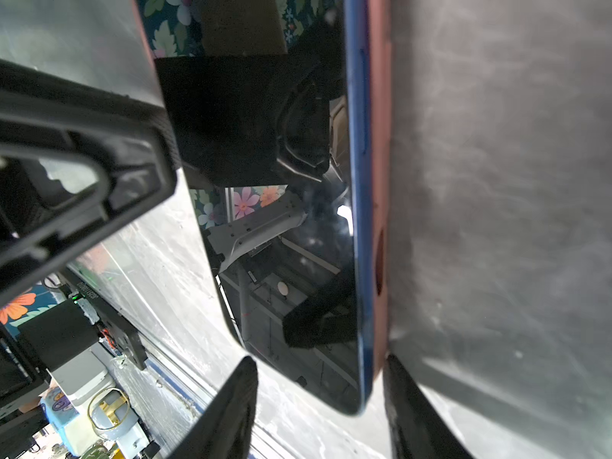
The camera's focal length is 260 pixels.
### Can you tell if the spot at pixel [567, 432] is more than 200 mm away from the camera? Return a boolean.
false

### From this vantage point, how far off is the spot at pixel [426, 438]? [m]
0.060 m

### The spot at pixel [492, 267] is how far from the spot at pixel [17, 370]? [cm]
43.2 cm

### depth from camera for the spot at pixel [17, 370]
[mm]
285 mm

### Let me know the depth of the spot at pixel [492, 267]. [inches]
2.5 in

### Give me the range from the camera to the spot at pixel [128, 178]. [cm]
6.2 cm

